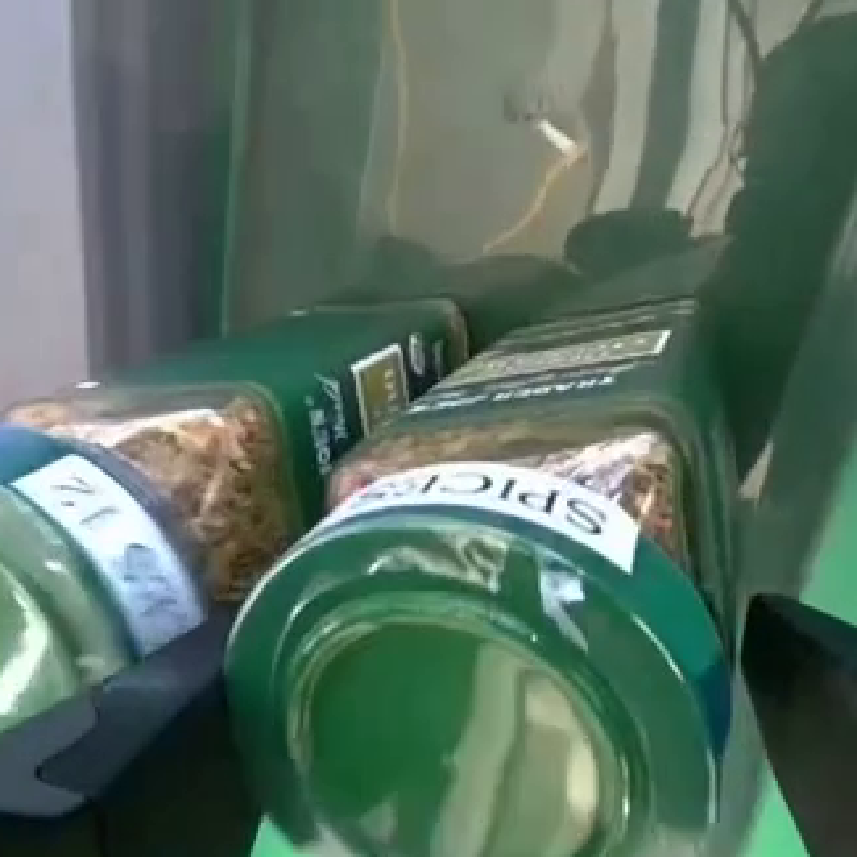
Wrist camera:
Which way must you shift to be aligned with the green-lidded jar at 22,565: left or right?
left
